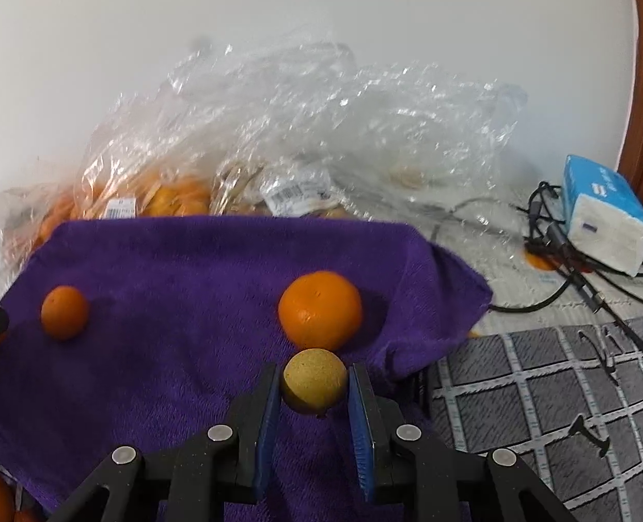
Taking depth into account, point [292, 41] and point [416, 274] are 26 centimeters apart.
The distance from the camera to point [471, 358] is 16 centimeters.
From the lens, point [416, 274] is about 16 centimeters away.
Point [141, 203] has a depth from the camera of 25 centimeters.
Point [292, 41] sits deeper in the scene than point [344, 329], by 12 centimeters.
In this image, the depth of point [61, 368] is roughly 15 centimeters.
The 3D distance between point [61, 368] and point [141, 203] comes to 16 centimeters.
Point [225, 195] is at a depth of 25 centimeters.
